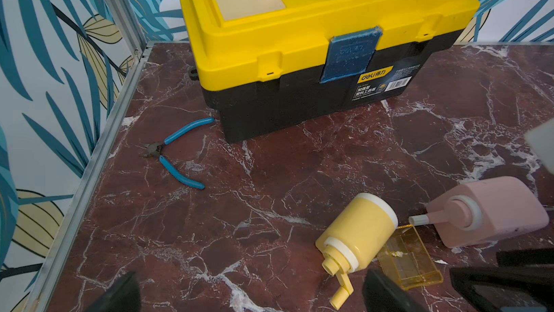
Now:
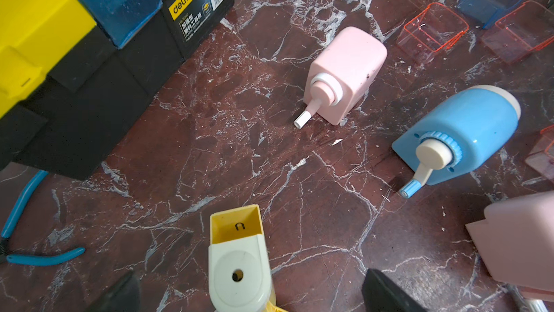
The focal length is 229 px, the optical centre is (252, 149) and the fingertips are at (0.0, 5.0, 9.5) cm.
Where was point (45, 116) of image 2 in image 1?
[257, 95]
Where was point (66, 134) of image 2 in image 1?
[251, 111]
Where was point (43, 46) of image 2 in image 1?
[292, 60]
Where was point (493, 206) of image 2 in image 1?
out of view
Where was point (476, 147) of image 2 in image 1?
out of view
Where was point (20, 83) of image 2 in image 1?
[267, 72]
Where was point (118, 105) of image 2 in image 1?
[285, 113]
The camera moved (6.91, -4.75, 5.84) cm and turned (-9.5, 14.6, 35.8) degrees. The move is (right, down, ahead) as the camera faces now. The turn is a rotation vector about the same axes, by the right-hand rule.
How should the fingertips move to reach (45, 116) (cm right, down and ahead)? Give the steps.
In image 1: (257, 95)
Lens distortion: small
With the camera's turn undone = (257, 95) rotated by (9.5, -14.6, -35.8) degrees = (151, 79)
Disparity in x = 151 − 45 = 106 px
Pixels from centre = 151 − 252 = -101 px
Depth = (focal length × move right − pixels from centre × move ahead) / disparity = (229 × 6.91 − (-101) × 5.84) / 106 = (1582.39 − (-589.84)) / 106 = 2172.23 / 106 = 20.5 cm
Right of the camera ≈ -18.6 cm
Down from the camera ≈ -2.7 cm
From the fingertips = (right, down, depth) − fingertips = (-18.6, -2.7, 20.5) − (0.0, 5.0, 9.5) = (-18.6, -7.7, 11.0) cm
Between the fingers? no
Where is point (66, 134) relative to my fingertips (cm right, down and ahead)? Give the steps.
In image 1: (251, 111)
Lens distortion: small
With the camera's turn undone = (251, 111) rotated by (9.5, -14.6, -35.8) degrees = (157, 97)
Disparity in x = 157 − 66 = 91 px
Pixels from centre = 157 − 252 = -95 px
Depth = (focal length × move right − pixels from centre × move ahead) / disparity = (229 × 6.91 − (-95) × 5.84) / 91 = (1582.39 − (-554.8)) / 91 = 2137.19 / 91 = 23.5 cm
Right of the camera = (x − centre x) × depth / focal length = (66 − 252) × 23.5 / 229 = -19.1 cm
Down from the camera = (y − centre y) × depth / focal length = (134 − 149) × 23.5 / 229 = -1.5 cm
From the fingertips = (right, down, depth) − fingertips = (-19.1, -1.5, 23.5) − (0.0, 5.0, 9.5) = (-19.1, -6.5, 14.0) cm
Between the fingers? no
